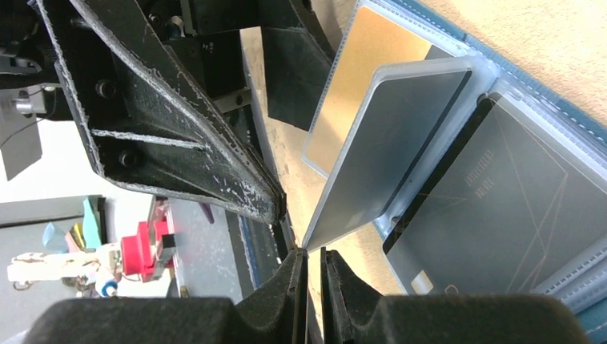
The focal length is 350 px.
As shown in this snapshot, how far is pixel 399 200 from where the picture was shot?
16.4 cm

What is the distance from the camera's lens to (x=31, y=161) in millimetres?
1223

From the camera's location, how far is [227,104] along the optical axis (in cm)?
20.1

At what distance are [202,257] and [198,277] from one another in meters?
0.052

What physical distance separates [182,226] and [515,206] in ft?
2.140

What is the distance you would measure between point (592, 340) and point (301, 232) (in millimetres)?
248

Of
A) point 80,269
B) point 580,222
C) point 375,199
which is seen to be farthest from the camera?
point 80,269

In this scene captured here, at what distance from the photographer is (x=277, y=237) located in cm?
31.0

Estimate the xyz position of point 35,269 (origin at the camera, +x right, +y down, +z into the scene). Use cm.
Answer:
(-73.8, 27.0, 98.0)

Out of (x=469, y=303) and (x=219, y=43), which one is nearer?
(x=469, y=303)

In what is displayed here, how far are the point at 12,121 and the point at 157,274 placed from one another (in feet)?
2.107

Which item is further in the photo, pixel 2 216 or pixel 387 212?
pixel 2 216

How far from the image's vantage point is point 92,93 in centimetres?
13.3

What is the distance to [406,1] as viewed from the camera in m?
0.153

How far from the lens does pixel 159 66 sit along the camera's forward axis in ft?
0.387

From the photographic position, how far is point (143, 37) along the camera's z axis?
4.64 inches

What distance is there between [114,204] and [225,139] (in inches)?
112.47

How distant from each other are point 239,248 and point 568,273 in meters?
0.320

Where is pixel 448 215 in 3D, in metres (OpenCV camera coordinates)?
(0.059, 0.018, 0.139)

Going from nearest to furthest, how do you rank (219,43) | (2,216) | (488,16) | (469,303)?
1. (469,303)
2. (488,16)
3. (219,43)
4. (2,216)

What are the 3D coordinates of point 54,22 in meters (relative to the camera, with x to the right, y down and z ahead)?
(-0.082, -0.049, 0.118)

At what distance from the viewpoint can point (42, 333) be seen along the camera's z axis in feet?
0.105

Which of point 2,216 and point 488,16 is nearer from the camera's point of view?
point 488,16
